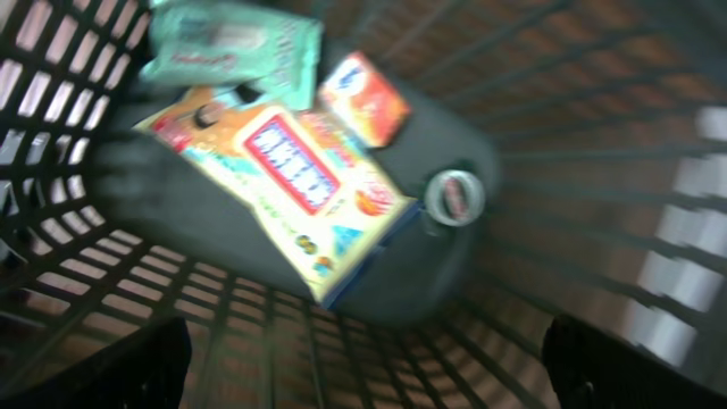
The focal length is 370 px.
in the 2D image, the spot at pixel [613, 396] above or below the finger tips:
below
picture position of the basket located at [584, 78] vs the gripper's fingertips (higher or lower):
higher
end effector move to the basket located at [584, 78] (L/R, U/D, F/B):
right: 5 in, up: 2 in and forward: 7 in
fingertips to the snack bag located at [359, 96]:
10 in
